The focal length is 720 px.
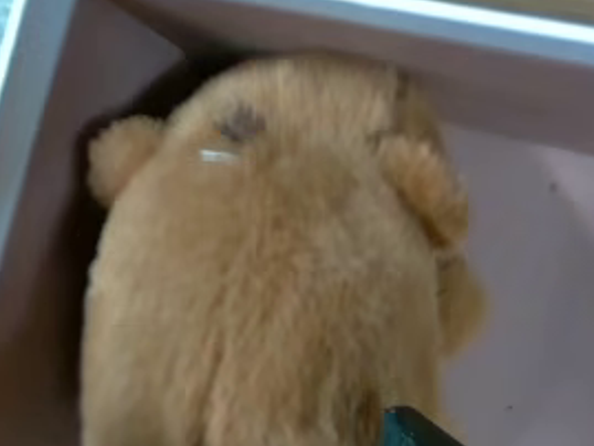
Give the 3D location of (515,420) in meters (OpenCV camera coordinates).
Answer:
(0.051, 0.047, 0.185)

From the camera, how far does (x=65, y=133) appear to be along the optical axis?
0.419ft

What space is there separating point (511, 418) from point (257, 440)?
9.7 centimetres

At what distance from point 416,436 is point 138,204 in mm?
59

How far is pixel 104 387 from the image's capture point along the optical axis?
0.114 metres

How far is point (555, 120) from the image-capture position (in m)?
0.147

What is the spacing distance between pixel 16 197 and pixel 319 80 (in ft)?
0.191

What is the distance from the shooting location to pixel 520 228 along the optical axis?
18.5 cm

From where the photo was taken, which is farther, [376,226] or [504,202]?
[504,202]

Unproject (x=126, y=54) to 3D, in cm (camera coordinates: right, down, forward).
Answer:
(-3.4, -3.4, 13.9)

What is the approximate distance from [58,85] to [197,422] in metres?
0.063

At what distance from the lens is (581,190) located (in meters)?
0.182

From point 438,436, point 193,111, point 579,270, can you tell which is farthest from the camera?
point 579,270

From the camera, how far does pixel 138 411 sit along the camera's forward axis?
0.111m

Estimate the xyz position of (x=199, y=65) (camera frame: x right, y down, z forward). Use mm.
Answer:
(-23, -37, 166)

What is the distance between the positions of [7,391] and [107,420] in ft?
0.109

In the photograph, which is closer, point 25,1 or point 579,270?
point 25,1

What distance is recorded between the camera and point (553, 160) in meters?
0.184

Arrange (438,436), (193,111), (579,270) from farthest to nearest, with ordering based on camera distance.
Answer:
1. (579,270)
2. (193,111)
3. (438,436)

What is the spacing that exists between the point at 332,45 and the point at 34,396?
0.091 m

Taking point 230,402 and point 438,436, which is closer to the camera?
point 438,436

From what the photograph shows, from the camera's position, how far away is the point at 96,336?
117mm

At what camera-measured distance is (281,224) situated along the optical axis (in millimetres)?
117
